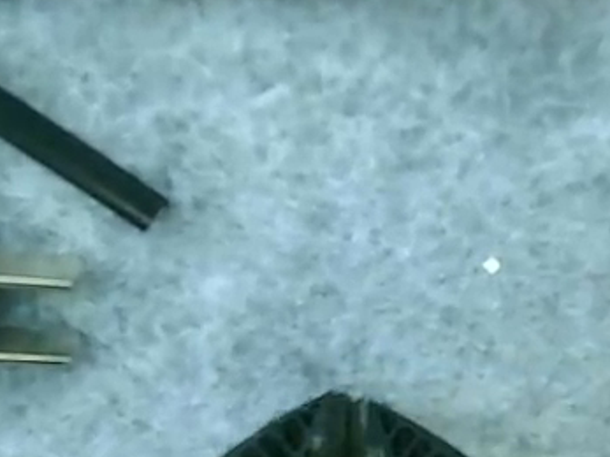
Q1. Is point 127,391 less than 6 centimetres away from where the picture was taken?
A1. no

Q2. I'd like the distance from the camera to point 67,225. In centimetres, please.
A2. Roughly 10.7 centimetres from the viewpoint.

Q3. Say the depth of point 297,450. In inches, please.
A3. About 4.0 inches from the camera.

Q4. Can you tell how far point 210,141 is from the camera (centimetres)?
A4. It's 9.8 centimetres away.

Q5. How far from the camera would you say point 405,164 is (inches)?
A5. About 3.7 inches from the camera.

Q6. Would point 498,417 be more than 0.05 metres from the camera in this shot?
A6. yes

